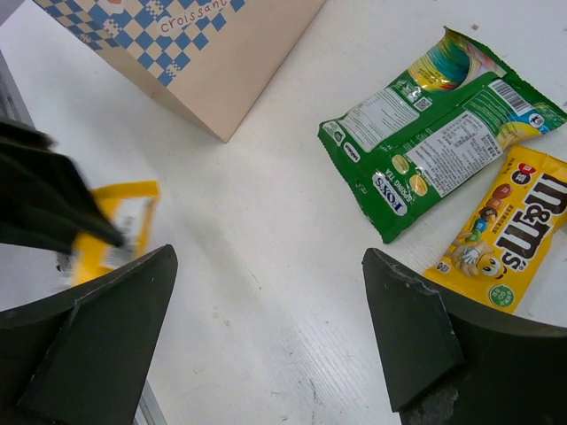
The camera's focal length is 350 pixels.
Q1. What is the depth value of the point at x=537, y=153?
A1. Looks like 10.9 in.

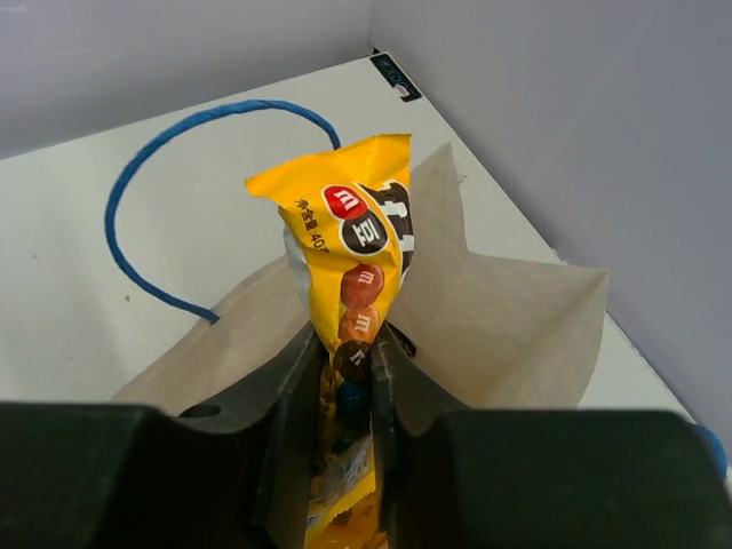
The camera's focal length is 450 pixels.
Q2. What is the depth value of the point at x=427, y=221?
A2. Looks like 11.3 in.

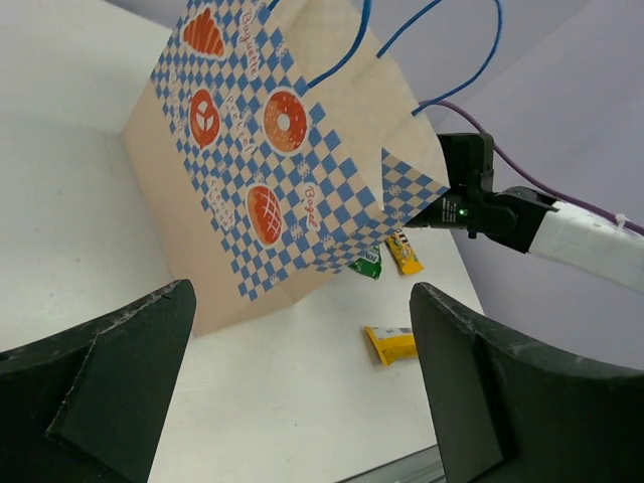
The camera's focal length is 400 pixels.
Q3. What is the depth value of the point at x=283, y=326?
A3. Looks like 20.1 in.

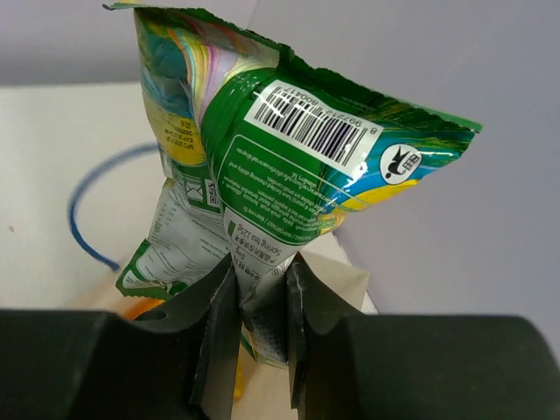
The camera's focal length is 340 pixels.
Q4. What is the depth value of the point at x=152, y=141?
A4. Looks like 24.0 in.

